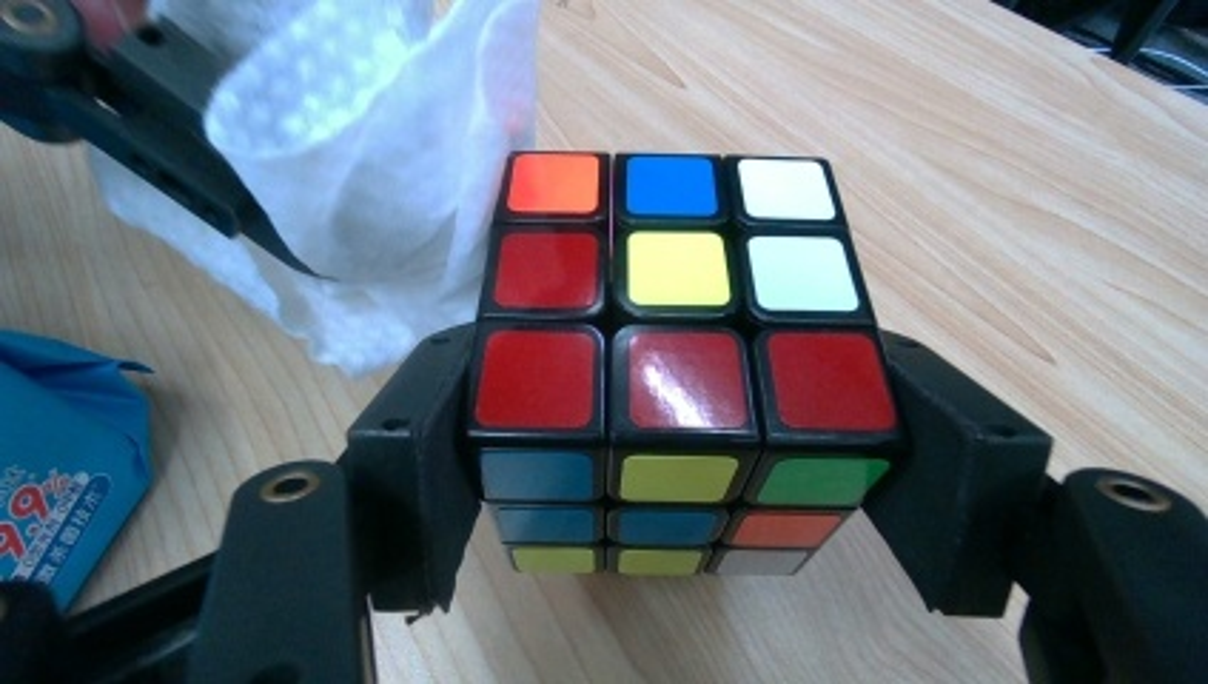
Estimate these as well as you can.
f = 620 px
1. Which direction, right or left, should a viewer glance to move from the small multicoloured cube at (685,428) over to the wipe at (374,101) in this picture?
left
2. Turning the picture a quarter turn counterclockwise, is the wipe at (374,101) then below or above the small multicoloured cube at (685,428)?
below
